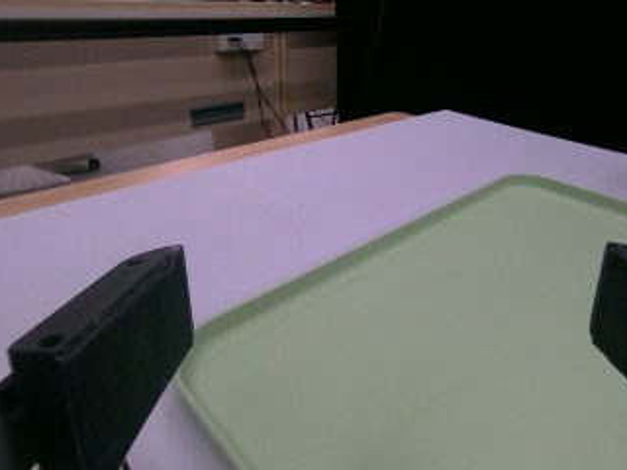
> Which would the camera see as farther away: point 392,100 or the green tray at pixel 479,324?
Point 392,100.
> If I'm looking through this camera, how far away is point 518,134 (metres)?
Approximately 0.574 m.
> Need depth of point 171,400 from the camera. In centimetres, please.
Approximately 19.6 cm.
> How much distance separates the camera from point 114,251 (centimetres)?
Approximately 30.8 cm.
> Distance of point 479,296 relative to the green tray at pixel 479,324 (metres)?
Approximately 0.026 m.
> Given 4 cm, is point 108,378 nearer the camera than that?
No.
